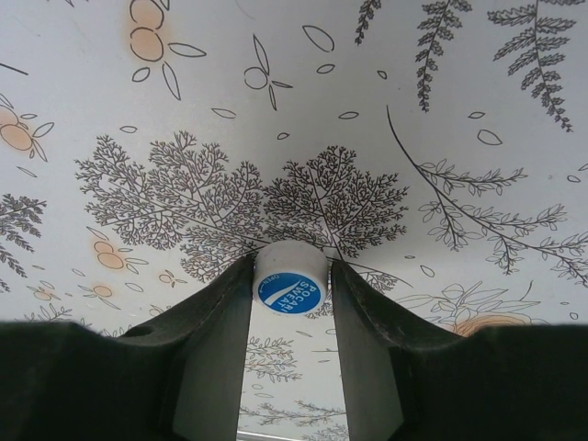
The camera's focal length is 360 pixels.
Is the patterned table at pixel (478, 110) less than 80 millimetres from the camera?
No
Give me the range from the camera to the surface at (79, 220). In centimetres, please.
14.5
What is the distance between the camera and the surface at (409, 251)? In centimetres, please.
14.2
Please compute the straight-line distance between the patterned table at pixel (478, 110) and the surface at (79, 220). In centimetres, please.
15.0
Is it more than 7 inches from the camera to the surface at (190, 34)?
No
